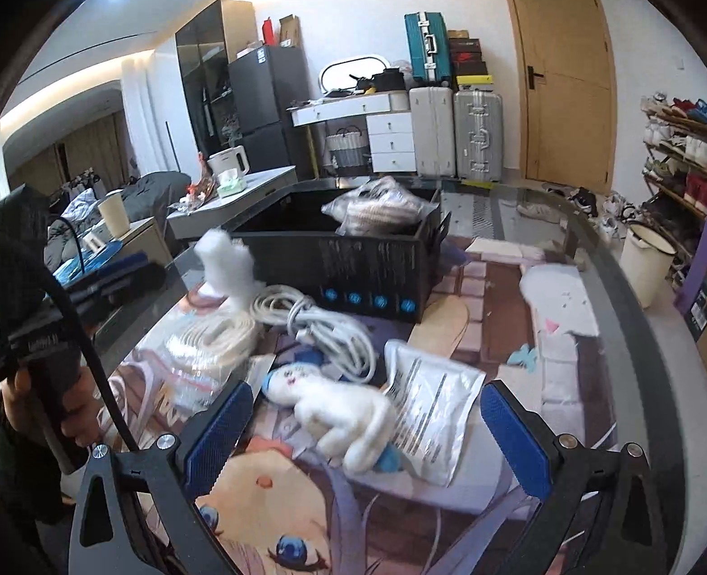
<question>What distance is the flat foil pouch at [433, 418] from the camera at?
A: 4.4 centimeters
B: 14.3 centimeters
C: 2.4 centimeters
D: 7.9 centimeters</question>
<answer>B</answer>
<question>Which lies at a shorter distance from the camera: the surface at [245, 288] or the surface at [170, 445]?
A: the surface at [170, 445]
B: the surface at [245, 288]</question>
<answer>A</answer>
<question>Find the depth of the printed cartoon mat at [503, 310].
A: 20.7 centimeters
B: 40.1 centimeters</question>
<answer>A</answer>
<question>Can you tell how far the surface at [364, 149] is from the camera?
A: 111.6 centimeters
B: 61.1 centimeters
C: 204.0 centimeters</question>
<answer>C</answer>
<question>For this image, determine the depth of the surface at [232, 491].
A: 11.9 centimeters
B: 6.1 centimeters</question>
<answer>A</answer>
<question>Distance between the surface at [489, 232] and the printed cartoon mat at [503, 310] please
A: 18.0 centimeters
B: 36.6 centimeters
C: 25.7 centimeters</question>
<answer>A</answer>
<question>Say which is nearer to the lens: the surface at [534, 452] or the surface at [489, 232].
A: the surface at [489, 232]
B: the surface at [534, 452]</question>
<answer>B</answer>
